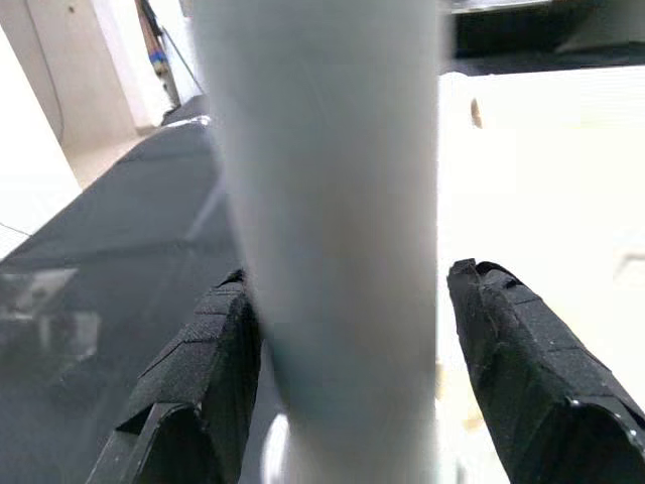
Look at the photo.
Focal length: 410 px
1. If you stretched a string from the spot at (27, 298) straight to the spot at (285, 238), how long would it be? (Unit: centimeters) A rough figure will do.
Approx. 30 centimeters.
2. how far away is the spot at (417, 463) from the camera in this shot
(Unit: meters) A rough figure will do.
Approx. 0.09 meters.
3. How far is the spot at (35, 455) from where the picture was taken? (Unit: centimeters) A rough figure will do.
Approx. 19 centimeters.
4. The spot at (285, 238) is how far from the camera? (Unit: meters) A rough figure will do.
Approx. 0.07 meters.
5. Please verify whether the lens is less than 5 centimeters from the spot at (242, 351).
No.
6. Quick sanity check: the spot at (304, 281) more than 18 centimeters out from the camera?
No.
